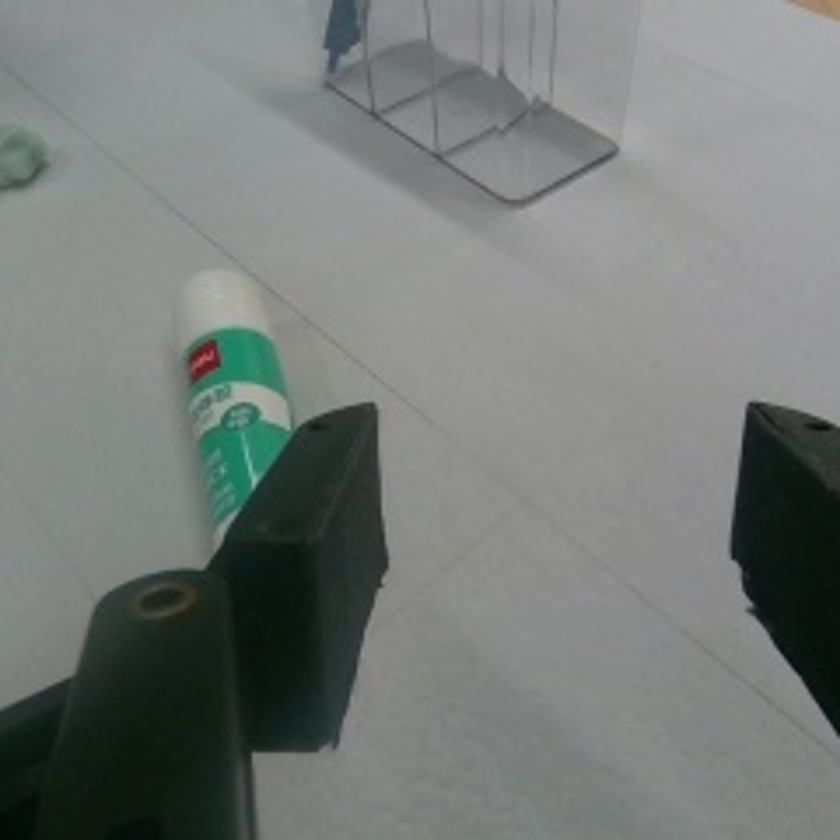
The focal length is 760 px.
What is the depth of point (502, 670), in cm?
16.8
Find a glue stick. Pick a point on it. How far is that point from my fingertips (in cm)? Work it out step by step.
Where the fingertips would meet: at (552, 463), depth ≈ 11.2 cm
Glue stick: at (232, 369), depth ≈ 19.0 cm
Forward = object depth - fingertip depth = 19.0 - 11.2 = 7.8 cm
Right of the fingertips ≈ -7.4 cm
Down from the fingertips ≈ -1.9 cm
Total distance = sqrt(forward^2 + right^2 + down^2) = sqrt(7.8^2 + (-7.4)^2 + (-1.9)^2) = 10.9 cm
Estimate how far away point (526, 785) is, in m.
0.153
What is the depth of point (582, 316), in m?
0.237
